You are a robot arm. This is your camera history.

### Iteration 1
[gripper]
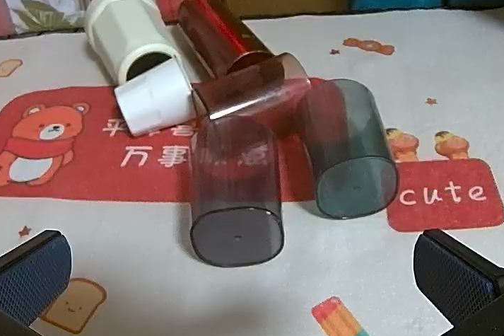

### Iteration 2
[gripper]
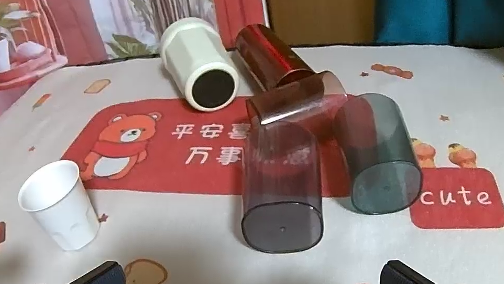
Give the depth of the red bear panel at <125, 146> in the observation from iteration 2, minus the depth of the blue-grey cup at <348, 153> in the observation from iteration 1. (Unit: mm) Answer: 102 millimetres
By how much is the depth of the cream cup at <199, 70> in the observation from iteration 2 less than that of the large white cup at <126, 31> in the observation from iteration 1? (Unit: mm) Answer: 84 millimetres
